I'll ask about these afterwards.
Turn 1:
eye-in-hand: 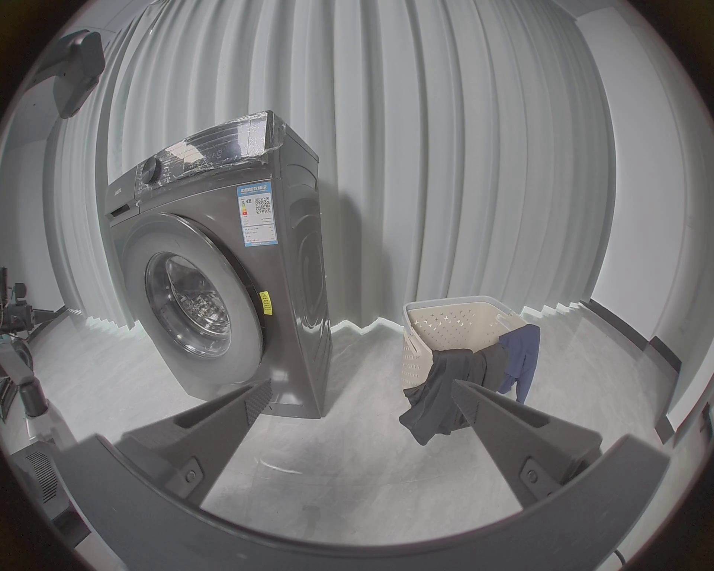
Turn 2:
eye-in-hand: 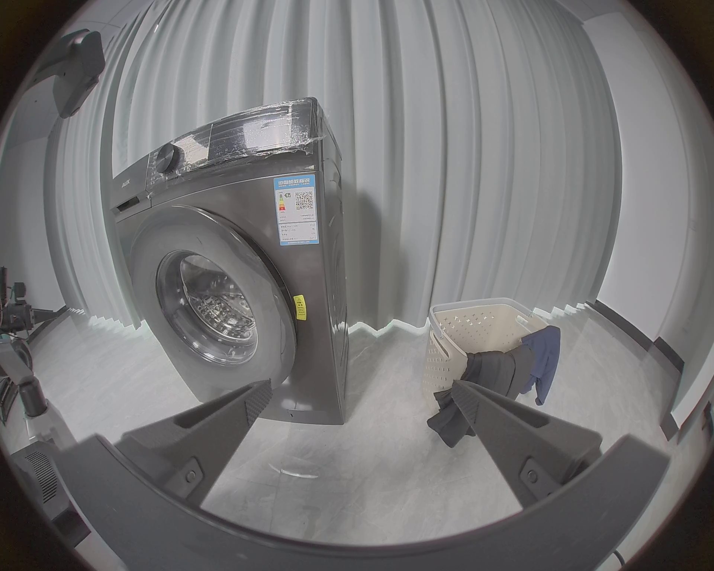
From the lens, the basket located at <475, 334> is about 66.8 cm away.
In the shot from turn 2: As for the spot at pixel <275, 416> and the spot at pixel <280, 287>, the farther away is the spot at pixel <275, 416>.
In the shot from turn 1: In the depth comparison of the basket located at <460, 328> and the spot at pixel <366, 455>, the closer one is the spot at pixel <366, 455>.
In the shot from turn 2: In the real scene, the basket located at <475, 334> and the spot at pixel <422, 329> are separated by 36.2 cm, point to point.
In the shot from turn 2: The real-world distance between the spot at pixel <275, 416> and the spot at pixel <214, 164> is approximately 70.3 cm.
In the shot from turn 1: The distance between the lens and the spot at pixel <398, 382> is 72.5 cm.
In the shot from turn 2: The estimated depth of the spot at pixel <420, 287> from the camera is 93.2 cm.
